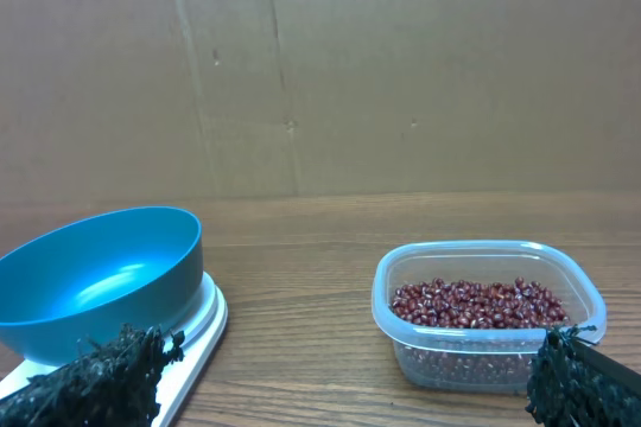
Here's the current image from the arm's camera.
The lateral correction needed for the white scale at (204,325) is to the left.
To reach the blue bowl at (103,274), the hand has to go left.
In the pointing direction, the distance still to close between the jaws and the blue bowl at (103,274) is 0.247 meters.
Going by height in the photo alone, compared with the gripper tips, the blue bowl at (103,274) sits higher.
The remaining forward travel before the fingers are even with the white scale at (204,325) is 0.189 meters.
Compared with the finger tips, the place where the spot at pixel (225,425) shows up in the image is lower.
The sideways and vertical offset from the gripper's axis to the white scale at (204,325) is 0.130 meters to the left and 0.157 meters down.
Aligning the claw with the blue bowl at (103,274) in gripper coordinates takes 0.250 meters to the left and 0.144 meters down.
